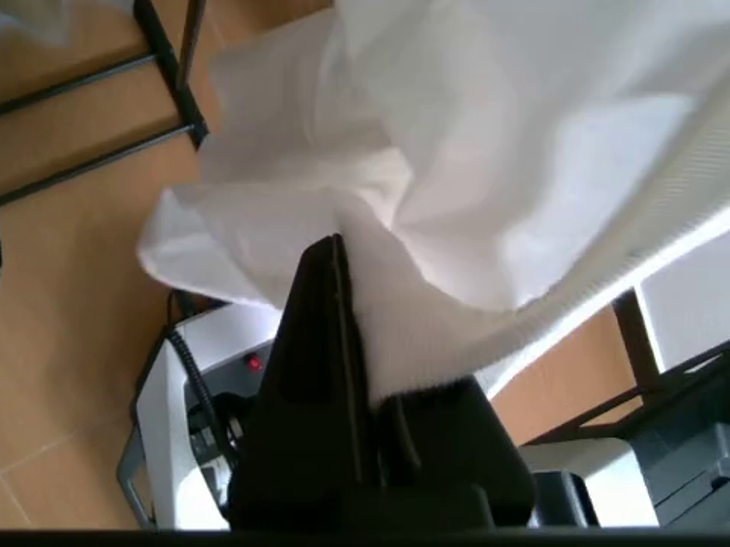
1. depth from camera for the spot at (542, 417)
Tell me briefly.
Measured from the camera, the spot at (542, 417) is 149.2 cm away.
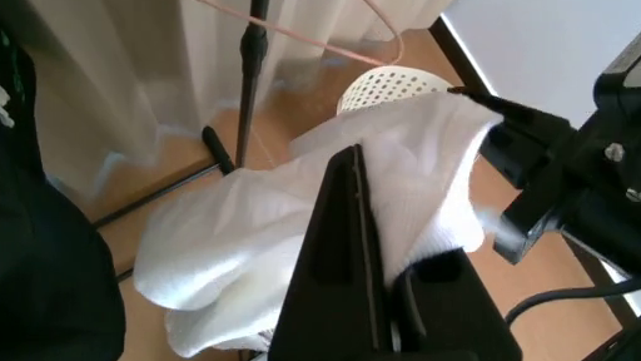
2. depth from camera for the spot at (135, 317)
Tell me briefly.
Measured from the camera, the spot at (135, 317) is 113.1 cm away.
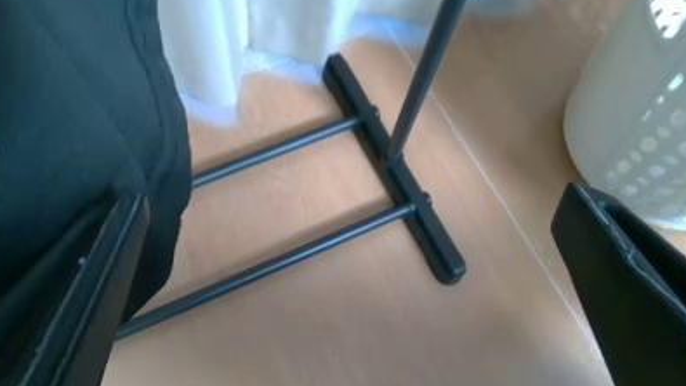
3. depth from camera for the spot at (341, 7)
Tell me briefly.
Measured from the camera, the spot at (341, 7) is 85.1 cm away.
